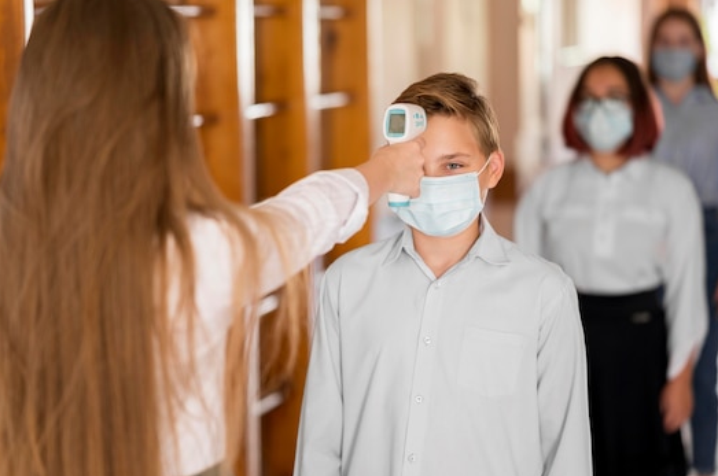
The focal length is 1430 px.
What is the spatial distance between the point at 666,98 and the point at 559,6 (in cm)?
417

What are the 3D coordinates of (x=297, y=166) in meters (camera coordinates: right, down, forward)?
(-0.18, -0.21, 4.26)

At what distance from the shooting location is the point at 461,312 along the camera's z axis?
231 cm

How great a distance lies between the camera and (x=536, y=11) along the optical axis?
7514 millimetres

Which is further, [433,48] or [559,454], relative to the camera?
[433,48]

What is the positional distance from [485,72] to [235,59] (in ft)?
12.0

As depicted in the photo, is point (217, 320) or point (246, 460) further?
point (246, 460)

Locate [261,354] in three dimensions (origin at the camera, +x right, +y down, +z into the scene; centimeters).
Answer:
(-28, 34, 415)

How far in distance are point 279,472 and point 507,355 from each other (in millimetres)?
2252

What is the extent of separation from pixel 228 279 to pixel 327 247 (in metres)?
0.20

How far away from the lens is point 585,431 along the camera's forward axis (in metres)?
2.30

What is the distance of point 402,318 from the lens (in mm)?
2309

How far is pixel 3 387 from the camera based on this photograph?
171 centimetres

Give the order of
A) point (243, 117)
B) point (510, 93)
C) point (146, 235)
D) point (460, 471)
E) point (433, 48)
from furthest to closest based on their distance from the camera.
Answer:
point (433, 48), point (510, 93), point (243, 117), point (460, 471), point (146, 235)

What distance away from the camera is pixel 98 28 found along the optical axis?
1688 millimetres

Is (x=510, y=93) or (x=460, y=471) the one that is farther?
(x=510, y=93)

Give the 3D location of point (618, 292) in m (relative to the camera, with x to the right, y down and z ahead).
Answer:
(0.67, 0.14, 3.68)

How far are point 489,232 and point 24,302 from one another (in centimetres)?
93

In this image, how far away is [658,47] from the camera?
491 centimetres

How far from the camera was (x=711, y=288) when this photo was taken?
4825mm

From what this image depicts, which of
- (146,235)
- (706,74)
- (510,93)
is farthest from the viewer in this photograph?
(510,93)

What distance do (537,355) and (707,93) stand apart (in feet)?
9.04

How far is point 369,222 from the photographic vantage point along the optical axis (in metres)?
4.79
